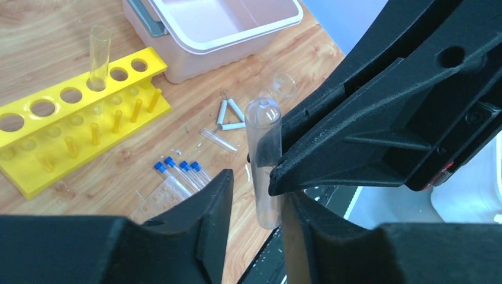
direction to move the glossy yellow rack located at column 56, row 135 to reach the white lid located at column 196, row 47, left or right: right
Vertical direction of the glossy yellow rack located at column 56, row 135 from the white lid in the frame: down
